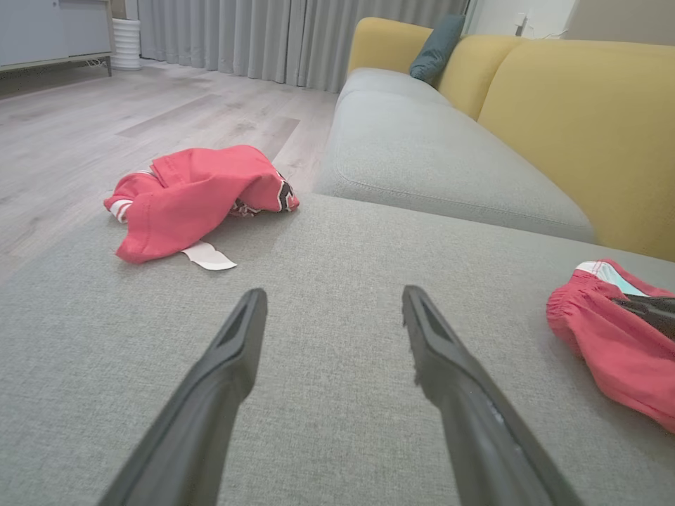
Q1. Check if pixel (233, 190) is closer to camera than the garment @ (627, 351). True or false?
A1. false

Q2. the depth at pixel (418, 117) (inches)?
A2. 42.9 in

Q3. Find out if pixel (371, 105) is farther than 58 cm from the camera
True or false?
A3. true

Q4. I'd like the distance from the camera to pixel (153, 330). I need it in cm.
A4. 23.0 cm

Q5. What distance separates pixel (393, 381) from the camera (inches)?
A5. 8.8 in

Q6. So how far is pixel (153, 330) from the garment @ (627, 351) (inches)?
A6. 12.8 in

